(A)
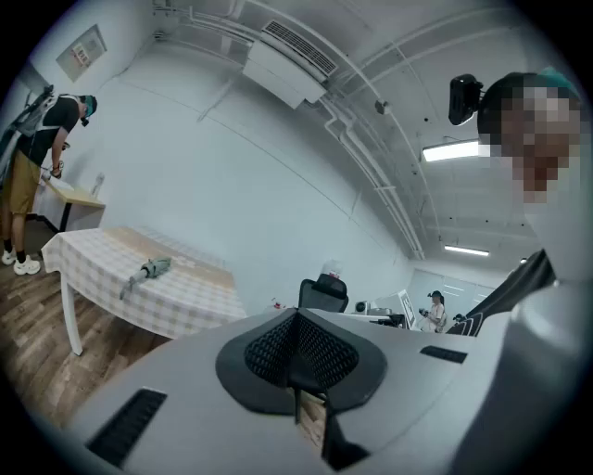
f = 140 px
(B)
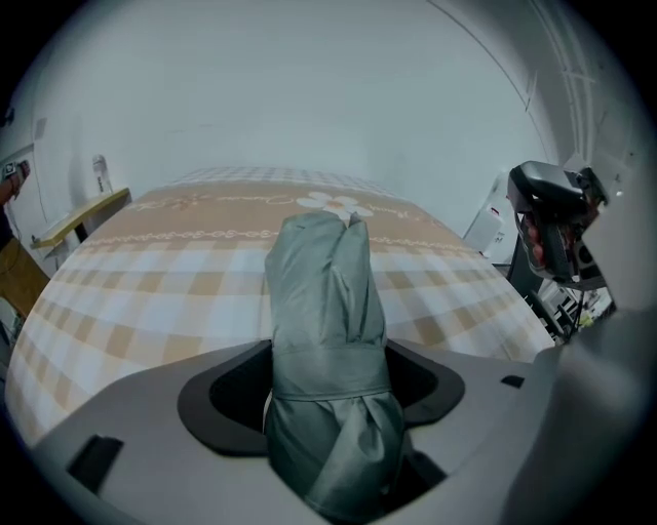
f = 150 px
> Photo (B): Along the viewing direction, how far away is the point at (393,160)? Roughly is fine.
Around 0.8 m.
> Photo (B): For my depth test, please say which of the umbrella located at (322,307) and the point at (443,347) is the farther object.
The point at (443,347).
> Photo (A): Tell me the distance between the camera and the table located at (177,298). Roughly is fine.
Around 0.4 m.
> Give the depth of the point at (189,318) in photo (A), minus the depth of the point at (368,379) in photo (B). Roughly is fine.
0.4 m.
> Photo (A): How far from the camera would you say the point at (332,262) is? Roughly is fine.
Around 2.0 m.
